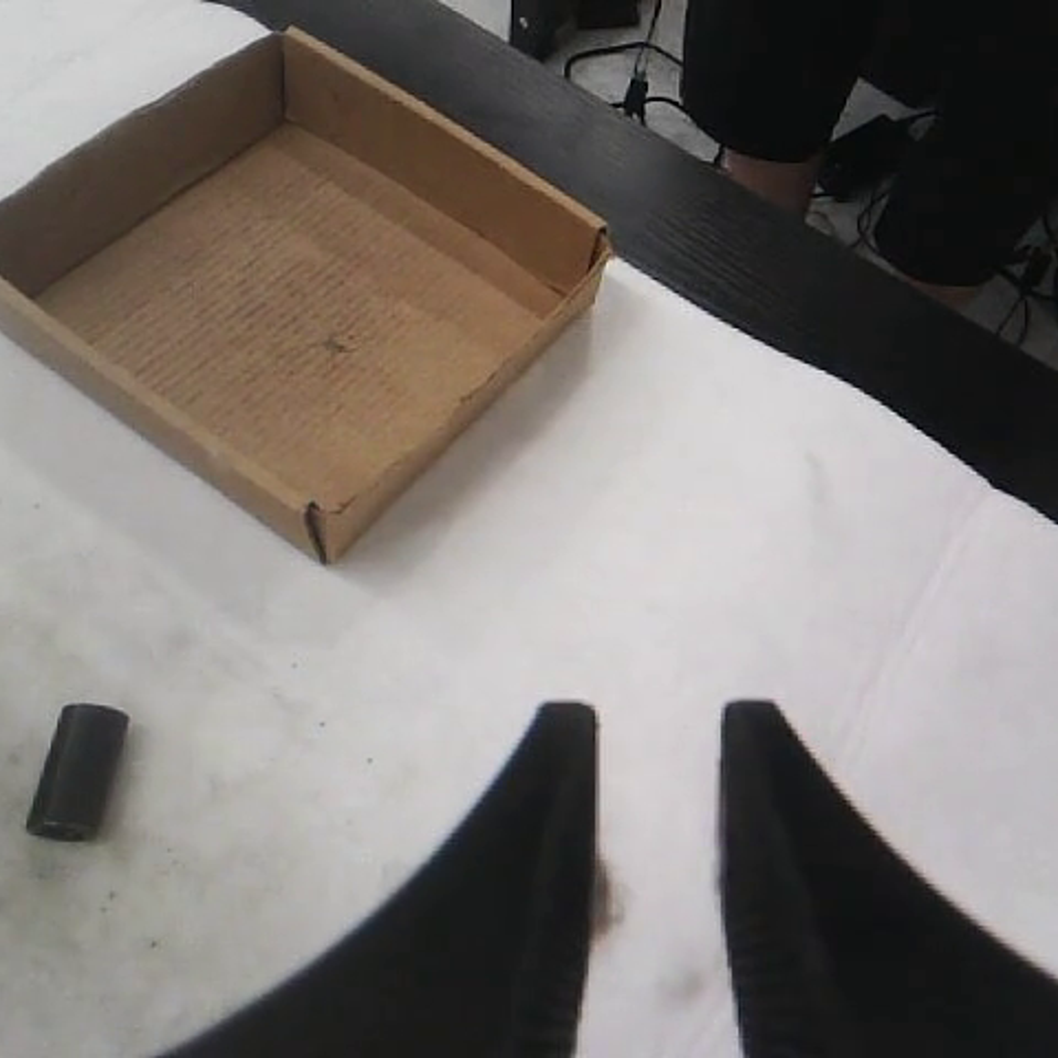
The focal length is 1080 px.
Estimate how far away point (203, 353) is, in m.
0.384
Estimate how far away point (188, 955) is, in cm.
29.2
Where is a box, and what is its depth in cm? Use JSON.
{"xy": [287, 270], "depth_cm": 40.8}
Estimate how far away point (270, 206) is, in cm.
42.1
